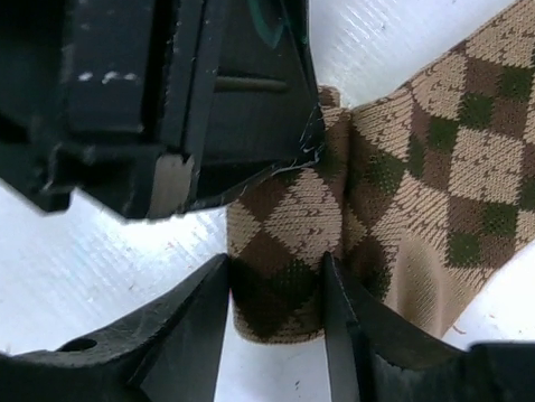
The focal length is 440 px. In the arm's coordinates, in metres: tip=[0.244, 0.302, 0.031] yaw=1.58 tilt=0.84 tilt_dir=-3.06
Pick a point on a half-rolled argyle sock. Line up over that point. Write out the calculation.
Half-rolled argyle sock: pixel (446, 174)
Spot straight below the gripper: (274, 266)
Error right in the image ≈ 0.059 m
Error up in the image ≈ 0.031 m
Image right, in the arm's axes = (cos(yaw), sin(yaw)) = (cos(1.58), sin(1.58)) = (-0.009, 1.000)
Image up, in the arm's axes = (-sin(yaw), cos(yaw)) = (-1.000, -0.009)
Move = error right × image right + error up × image up = 0.059 × (-0.009, 1.000) + 0.031 × (-1.000, -0.009) = (-0.032, 0.059) m
Goal = tip + move = (0.244, 0.302) + (-0.032, 0.059) = (0.212, 0.361) m
Distance to move = √((-0.032)² + 0.059²) = 0.067 m
Lined up before the move (within 0.02 m)? 0.067 ≥ 0.02, so no
